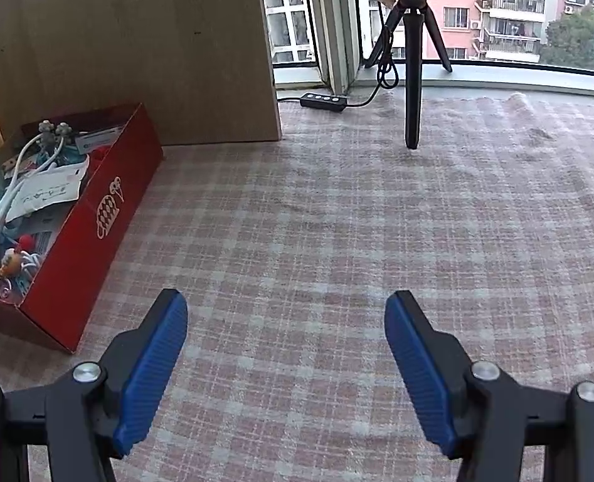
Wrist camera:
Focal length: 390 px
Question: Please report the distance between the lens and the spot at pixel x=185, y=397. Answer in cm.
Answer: 28.7 cm

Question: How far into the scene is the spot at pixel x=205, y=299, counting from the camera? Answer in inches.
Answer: 13.6 in

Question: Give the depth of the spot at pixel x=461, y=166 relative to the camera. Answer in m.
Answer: 0.408 m

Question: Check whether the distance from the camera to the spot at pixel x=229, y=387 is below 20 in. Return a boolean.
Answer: true

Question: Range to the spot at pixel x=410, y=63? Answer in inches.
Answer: 15.4 in

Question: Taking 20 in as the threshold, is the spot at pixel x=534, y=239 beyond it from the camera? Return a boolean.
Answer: false

